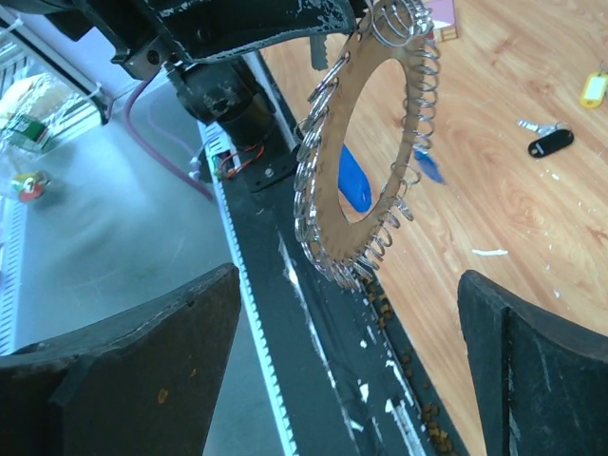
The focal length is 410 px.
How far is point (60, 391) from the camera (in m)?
0.060
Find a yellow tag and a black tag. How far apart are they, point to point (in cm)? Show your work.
Yellow tag: at (594, 94), depth: about 44.2 cm
Black tag: at (548, 144), depth: about 43.2 cm
Difference in the image plane: about 8.0 cm
Depth difference = 44.2 - 43.2 = 1.0 cm
Straight-line distance = sqrt(difference in the image plane^2 + depth difference^2) = sqrt(8.0^2 + 1.0^2) = 8.1 cm
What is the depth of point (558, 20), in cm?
51.2
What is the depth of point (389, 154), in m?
0.497
